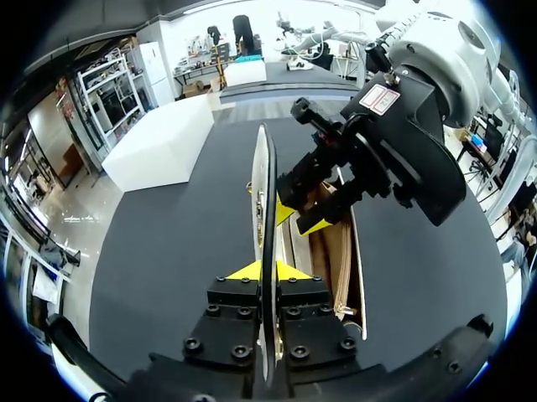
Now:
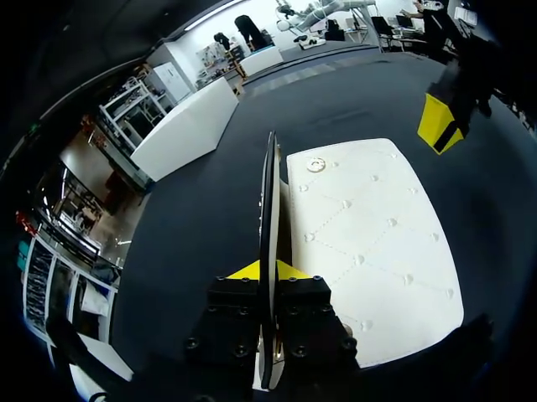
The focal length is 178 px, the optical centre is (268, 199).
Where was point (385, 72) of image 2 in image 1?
hidden
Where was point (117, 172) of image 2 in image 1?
[76, 146]
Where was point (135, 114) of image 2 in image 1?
[108, 89]
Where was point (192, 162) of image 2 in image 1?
[163, 185]
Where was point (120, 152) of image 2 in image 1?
[84, 127]
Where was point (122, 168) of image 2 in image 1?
[81, 143]
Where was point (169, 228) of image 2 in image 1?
[143, 256]
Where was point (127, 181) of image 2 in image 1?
[84, 157]
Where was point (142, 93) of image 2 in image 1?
[121, 68]
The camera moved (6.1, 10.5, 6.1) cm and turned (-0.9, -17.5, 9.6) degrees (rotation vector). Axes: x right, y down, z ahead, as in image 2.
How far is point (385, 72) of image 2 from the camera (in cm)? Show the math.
In image 1: hidden, so can't triangulate
Depth: about 38.1 cm
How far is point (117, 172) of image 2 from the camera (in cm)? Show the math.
In image 1: (76, 146)
Lens distortion: too large to triangulate
Depth: about 237.4 cm
